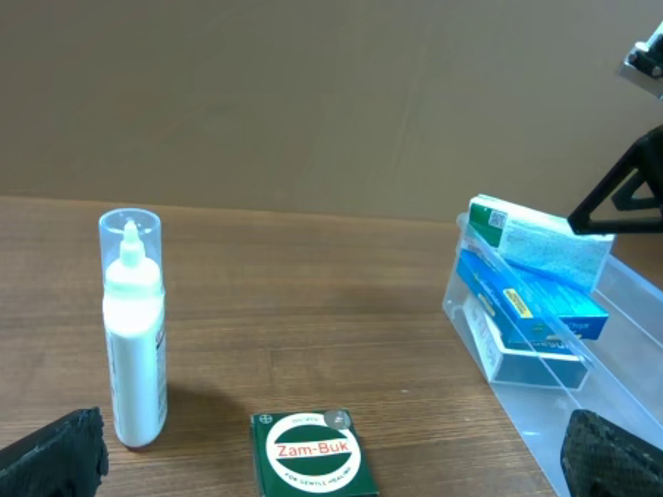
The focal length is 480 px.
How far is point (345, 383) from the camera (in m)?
0.369
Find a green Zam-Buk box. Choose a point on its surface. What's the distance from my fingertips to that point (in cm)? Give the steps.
Where the fingertips would meet: pixel (333, 434), depth ≈ 9.5 cm
Green Zam-Buk box: pixel (317, 490), depth ≈ 25.6 cm
Ahead = object depth - fingertip depth = 25.6 - 9.5 = 16.1 cm
Right of the fingertips ≈ -1.0 cm
Down from the fingertips ≈ 8.8 cm
Straight-line distance = √(ahead² + right² + down²) = √(16.1² + (-1.0)² + 8.8²) = 18.4 cm
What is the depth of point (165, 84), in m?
0.513
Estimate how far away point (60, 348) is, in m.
0.348
